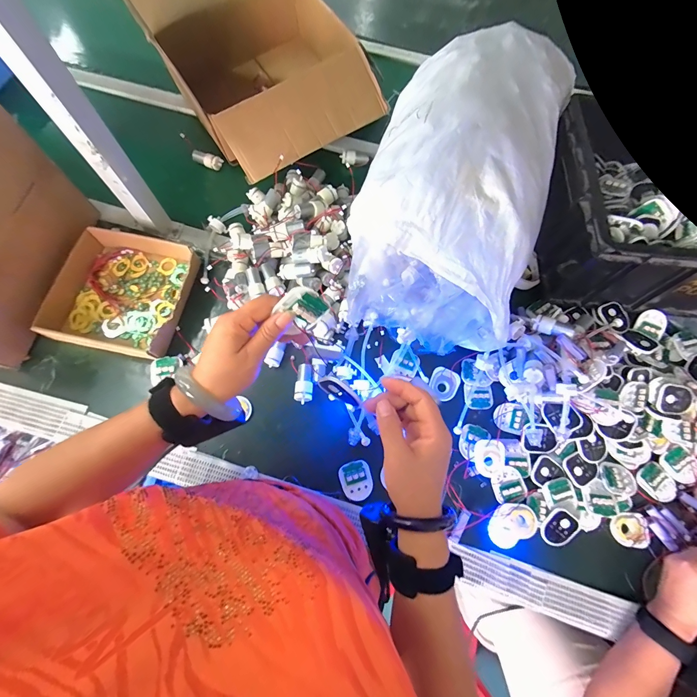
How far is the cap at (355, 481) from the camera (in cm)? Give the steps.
Opposite edges: (356, 460), (356, 502)
Physical span ≈ 7.0 cm
Span in the image = 502 − 460 = 42 px
Focal length ≈ 330 px
Distance = focal length × physical span / span in the image = 330 × 7.0 / 42 = 55.0 cm
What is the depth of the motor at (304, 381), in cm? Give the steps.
Opposite edges: (305, 363), (302, 404)
Physical span ≈ 7.2 cm
Span in the image = √((305 − 302)² + (404 − 363)²) = 41 px
Distance = focal length × physical span / span in the image = 330 × 7.2 / 41 = 58.0 cm
